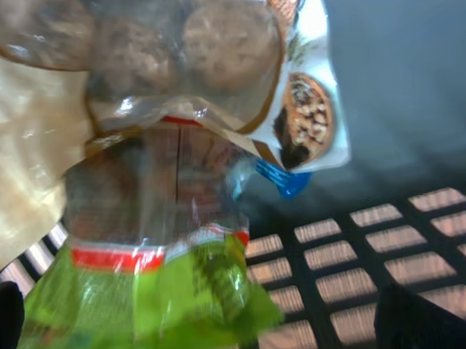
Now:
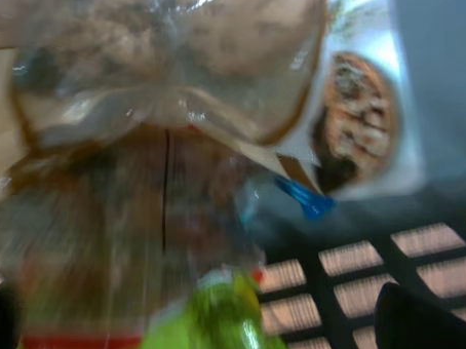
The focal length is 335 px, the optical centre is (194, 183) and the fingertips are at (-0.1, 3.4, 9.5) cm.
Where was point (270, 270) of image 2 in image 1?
[255, 241]
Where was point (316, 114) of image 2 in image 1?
[278, 113]
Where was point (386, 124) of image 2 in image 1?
[327, 121]
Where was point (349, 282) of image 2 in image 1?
[315, 248]
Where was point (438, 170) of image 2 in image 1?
[384, 162]
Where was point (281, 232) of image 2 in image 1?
[265, 214]
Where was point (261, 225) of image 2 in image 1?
[249, 207]
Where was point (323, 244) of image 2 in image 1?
[298, 222]
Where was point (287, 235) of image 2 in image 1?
[270, 216]
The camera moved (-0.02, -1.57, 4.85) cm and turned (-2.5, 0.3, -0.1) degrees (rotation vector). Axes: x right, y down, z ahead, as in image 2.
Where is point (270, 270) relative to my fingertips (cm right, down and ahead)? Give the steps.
Match in image 1: (255, 241)
Lens distortion: small
Corrected for the turn = (255, 241) rotated by (2.5, -0.3, 0.1) degrees = (253, 226)
Disparity in y = 226 - 270 = -44 px
Pixels from centre = 226 - 183 = 43 px
Depth = (focal length × move down - pixels from centre × move ahead) / disparity = (335 × (-1.57) - 43 × 4.85) / (-44) = (-525.95 - 208.55) / (-44) = -734.5 / (-44) = 16.7 cm
Right of the camera = (x - centre x) × depth / focal length = (270 - 194) × 16.7 / 335 = 3.8 cm
Down from the camera = (y - centre y) × depth / focal length = (270 - 183) × 16.7 / 335 = 4.3 cm
Offset = (right, down, depth) - fingertips = (3.8, 4.3, 16.7) - (-0.1, 3.4, 9.5) = (3.9, 0.9, 7.2) cm
Would the fingertips close on that exact spot? no
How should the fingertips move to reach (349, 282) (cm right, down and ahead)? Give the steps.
Match in image 1: (315, 248)
Lens distortion: small
Corrected for the turn = (315, 248) rotated by (2.5, -0.3, 0.1) degrees = (312, 233)
Disparity in y = 233 - 282 = -49 px
Pixels from centre = 233 - 183 = 50 px
Depth = (focal length × move down - pixels from centre × move ahead) / disparity = (335 × (-1.57) - 50 × 4.85) / (-49) = (-525.95 - 242.5) / (-49) = -768.45 / (-49) = 15.7 cm
Right of the camera = (x - centre x) × depth / focal length = (349 - 194) × 15.7 / 335 = 7.3 cm
Down from the camera = (y - centre y) × depth / focal length = (282 - 183) × 15.7 / 335 = 4.6 cm
Offset = (right, down, depth) - fingertips = (7.3, 4.6, 15.7) - (-0.1, 3.4, 9.5) = (7.4, 1.2, 6.2) cm
Would the fingertips close on that exact spot? no
